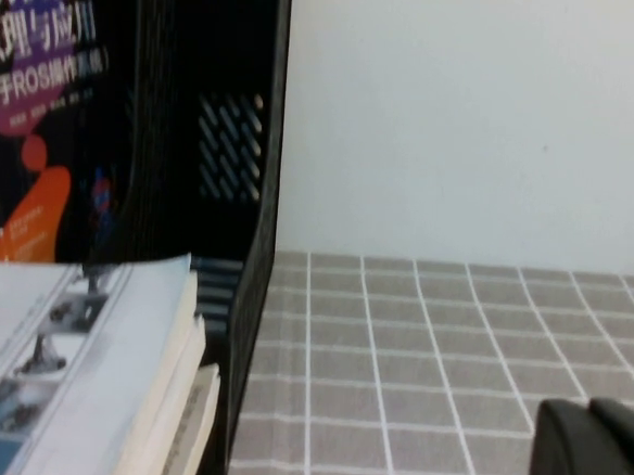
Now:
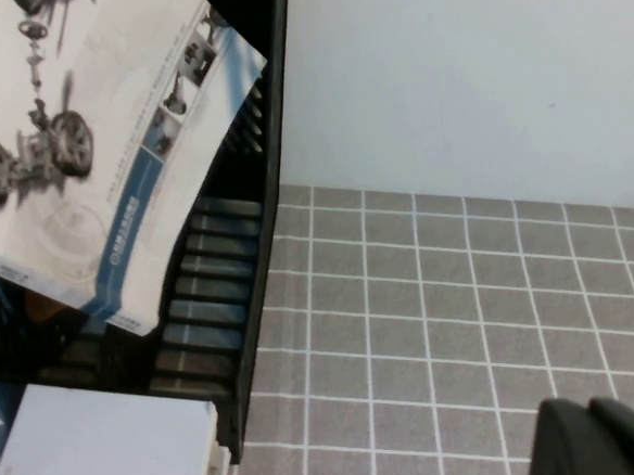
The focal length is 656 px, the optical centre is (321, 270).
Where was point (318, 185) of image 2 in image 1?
[315, 252]
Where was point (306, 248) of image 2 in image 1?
[304, 298]
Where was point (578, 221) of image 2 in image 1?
[587, 284]
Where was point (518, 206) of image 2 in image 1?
[524, 272]
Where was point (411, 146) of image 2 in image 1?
[408, 203]
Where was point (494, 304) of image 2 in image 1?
[513, 346]
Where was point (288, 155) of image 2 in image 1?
[283, 216]
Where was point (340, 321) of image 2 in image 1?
[343, 356]
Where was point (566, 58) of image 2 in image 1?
[550, 99]
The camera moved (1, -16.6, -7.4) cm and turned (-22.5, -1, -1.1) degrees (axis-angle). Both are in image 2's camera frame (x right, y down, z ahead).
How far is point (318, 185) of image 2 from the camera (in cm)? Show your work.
In image 1: (315, 252)
Lens distortion: small
With the camera's turn undone = (315, 252) rotated by (22.5, 1, 1.1) degrees = (330, -23)
Shift in y = -23 - 185 = -208 px
Pixels from centre = -23 - 270 = -293 px
Depth = (focal length * move down - pixels from centre * move ahead) / shift = (656 * (-16.6) - (-293) * (-7.4)) / (-208) = (-10889.6 - 2168.2) / (-208) = -13057.8 / (-208) = 62.8 cm
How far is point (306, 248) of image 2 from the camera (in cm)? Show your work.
In image 1: (304, 298)
Lens distortion: small
With the camera's turn undone = (304, 298) rotated by (22.5, 1, 1.1) degrees = (317, 30)
Shift in y = 30 - 248 = -218 px
Pixels from centre = 30 - 270 = -240 px
Depth = (focal length * move down - pixels from centre * move ahead) / shift = (656 * (-16.6) - (-240) * (-7.4)) / (-218) = (-10889.6 - 1776) / (-218) = -12665.6 / (-218) = 58.1 cm
